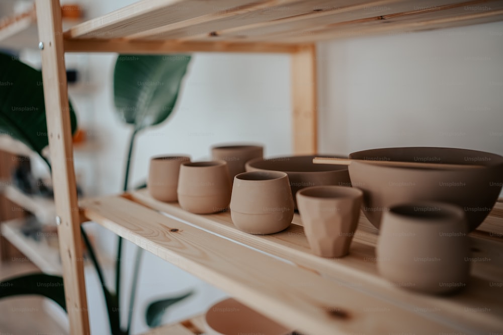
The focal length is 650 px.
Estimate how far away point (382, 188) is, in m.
0.720
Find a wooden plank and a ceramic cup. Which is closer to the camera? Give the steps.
Wooden plank: pixel (171, 47), depth ≈ 104.5 cm
Ceramic cup: pixel (424, 247), depth ≈ 62.9 cm
Compare the depths: 62.9 < 104.5
Closer: ceramic cup
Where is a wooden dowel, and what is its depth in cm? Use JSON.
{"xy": [391, 163], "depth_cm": 75.5}
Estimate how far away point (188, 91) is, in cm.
163.0
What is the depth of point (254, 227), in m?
0.792
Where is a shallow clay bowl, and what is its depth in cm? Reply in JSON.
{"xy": [304, 171], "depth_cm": 97.1}
